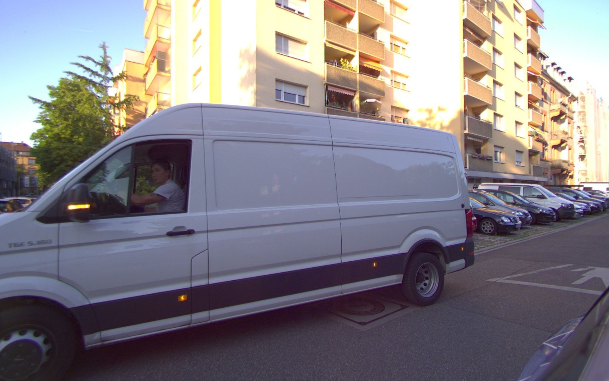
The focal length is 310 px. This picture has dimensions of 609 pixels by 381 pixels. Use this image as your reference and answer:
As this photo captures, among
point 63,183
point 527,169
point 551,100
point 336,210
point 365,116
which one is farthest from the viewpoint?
point 551,100

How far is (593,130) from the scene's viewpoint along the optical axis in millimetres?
44171

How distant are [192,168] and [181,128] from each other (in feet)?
1.33

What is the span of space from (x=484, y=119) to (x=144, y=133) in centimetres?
2703

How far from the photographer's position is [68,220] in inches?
101

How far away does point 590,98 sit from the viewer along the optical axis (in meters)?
43.3

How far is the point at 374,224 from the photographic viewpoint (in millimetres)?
4047

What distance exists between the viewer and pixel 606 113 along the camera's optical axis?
5075cm

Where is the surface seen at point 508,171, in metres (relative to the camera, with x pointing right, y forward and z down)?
(17.52, 26.52, -1.26)

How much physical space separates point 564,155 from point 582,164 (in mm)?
8736

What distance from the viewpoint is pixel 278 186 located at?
356 cm

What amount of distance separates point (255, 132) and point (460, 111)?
23.6 metres

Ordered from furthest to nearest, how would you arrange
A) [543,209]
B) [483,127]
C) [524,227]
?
[483,127]
[543,209]
[524,227]

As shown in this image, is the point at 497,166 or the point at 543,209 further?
the point at 497,166

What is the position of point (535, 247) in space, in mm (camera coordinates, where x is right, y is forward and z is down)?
(6762, 9057, 1677)

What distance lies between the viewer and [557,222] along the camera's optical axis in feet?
53.0

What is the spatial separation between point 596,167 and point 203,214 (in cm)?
5993

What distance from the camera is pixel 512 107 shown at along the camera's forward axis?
29.1 metres

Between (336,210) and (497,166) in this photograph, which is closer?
(336,210)

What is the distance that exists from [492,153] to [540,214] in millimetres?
12462

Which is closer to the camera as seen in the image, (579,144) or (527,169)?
(527,169)

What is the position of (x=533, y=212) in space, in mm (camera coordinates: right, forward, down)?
(10381, 14057, 1084)

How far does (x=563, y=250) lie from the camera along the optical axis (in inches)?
322
